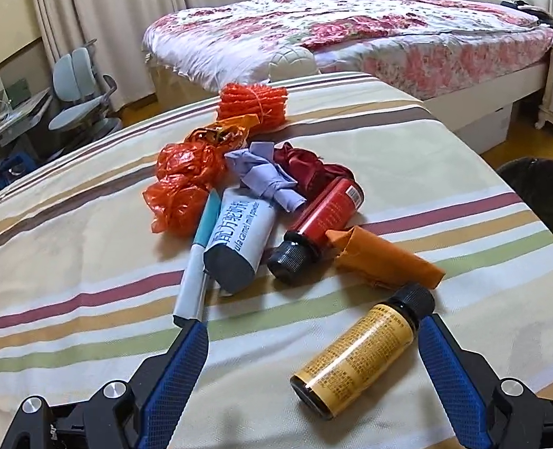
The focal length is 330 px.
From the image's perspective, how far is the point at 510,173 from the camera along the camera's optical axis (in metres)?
0.317

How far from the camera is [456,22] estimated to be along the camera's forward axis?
2.604 feet

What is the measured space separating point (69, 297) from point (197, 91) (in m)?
0.814

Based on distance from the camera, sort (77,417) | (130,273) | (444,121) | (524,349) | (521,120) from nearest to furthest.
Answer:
1. (77,417)
2. (524,349)
3. (130,273)
4. (444,121)
5. (521,120)

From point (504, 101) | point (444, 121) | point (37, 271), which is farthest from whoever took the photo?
point (504, 101)

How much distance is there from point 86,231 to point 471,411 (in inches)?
11.38

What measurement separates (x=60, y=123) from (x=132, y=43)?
36.88 inches

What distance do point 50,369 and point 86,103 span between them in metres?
2.327

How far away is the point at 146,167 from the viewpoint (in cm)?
30.5

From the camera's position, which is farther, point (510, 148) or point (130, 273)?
point (510, 148)

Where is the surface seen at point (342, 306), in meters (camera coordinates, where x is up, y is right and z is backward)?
(-0.040, 0.032, -0.152)

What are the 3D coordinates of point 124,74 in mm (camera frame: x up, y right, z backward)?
(1275, -1326, -2331)

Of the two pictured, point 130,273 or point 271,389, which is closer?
point 271,389

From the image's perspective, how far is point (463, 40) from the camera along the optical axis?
29.93 inches

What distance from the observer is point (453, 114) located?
92.2 cm

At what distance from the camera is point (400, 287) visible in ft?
0.486

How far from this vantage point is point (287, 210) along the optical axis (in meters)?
0.194

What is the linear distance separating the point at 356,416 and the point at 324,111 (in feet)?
0.944

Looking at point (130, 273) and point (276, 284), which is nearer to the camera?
point (276, 284)

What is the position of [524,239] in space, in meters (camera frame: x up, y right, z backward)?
(-0.008, 0.155, -0.159)

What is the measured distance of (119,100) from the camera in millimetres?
2436

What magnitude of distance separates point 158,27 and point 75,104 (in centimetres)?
102.6

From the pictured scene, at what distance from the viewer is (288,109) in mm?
338
